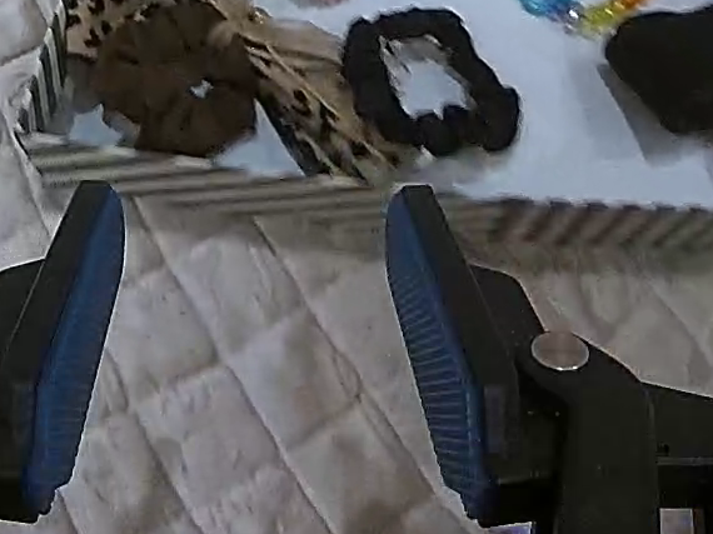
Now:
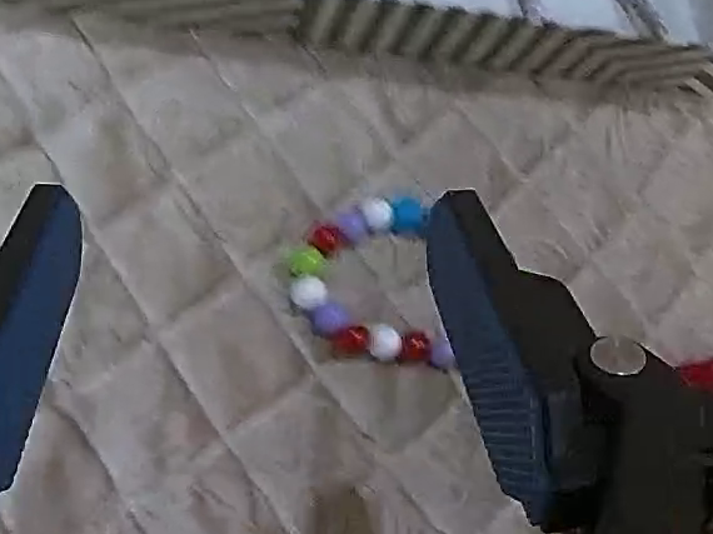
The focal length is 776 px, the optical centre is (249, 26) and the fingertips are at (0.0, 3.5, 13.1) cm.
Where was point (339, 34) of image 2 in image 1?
[539, 233]
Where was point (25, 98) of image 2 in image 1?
[207, 312]
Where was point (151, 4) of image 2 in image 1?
[342, 211]
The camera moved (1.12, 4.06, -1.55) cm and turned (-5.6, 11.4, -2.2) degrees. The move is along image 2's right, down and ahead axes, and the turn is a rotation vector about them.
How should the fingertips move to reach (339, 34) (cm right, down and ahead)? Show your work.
In image 1: (539, 233)
Lens distortion: too large to triangulate
Depth ≈ 25.2 cm
Right of the camera = (x − centre x) × depth ÷ focal length = (339 − 249) × 25.2 ÷ 776 = 2.9 cm
Down from the camera = (y − centre y) × depth ÷ focal length = (34 − 26) × 25.2 ÷ 776 = 0.3 cm
Offset = (right, down, depth) − fingertips = (2.9, 0.3, 25.2) − (0.0, 3.5, 13.1) = (2.9, -3.2, 12.1) cm
Would the fingertips close on that exact spot? no
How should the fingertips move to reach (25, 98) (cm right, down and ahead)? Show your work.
In image 1: (207, 312)
Lens distortion: too large to triangulate
Depth ≈ 23.8 cm
Right of the camera ≈ -7.1 cm
Down from the camera ≈ 2.3 cm
Offset = (right, down, depth) − fingertips = (-7.1, 2.3, 23.8) − (0.0, 3.5, 13.1) = (-7.1, -1.2, 10.7) cm
Would the fingertips close on that exact spot? no
